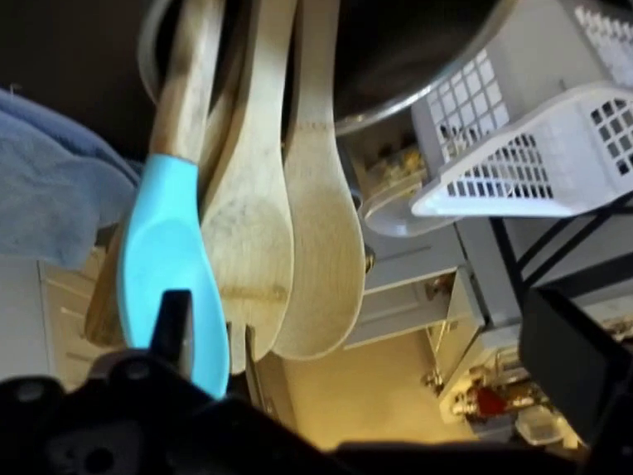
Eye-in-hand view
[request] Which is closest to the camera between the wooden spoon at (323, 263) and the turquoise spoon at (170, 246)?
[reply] The turquoise spoon is closer to the camera.
